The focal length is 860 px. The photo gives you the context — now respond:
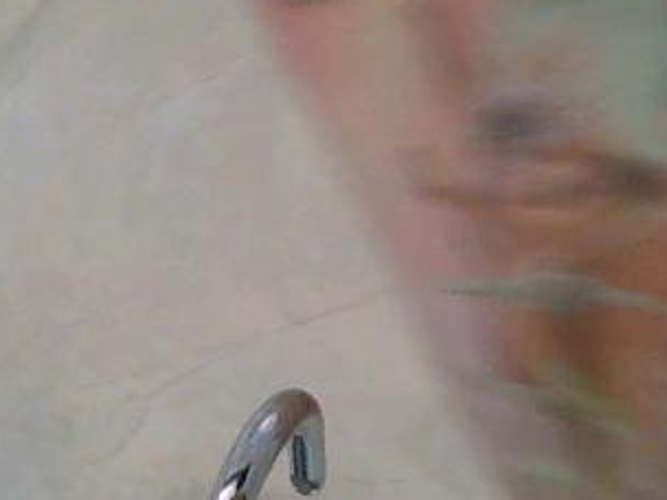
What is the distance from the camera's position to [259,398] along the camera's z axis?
0.261 m

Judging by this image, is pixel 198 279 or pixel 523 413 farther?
pixel 198 279

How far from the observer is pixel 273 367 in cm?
25.8

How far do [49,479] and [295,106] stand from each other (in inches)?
6.64

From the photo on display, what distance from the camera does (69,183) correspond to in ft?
0.984

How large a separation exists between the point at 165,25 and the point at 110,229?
2.73 inches

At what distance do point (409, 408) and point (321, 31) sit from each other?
0.353 feet

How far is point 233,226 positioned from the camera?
10.41 inches

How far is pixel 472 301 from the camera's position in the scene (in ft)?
0.746

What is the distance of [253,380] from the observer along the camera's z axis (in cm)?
26.2

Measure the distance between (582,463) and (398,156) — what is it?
0.091 m

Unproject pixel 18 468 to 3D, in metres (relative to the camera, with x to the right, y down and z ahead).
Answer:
(-0.122, 0.085, 0.318)

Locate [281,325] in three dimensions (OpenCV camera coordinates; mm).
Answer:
(-16, 23, 256)

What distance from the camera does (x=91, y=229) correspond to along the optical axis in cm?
29.5

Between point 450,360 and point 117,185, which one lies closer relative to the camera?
point 450,360

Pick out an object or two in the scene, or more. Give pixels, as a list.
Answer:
- pink box (632, 194)

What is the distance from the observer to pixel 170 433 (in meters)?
0.278

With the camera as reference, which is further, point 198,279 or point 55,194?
point 55,194
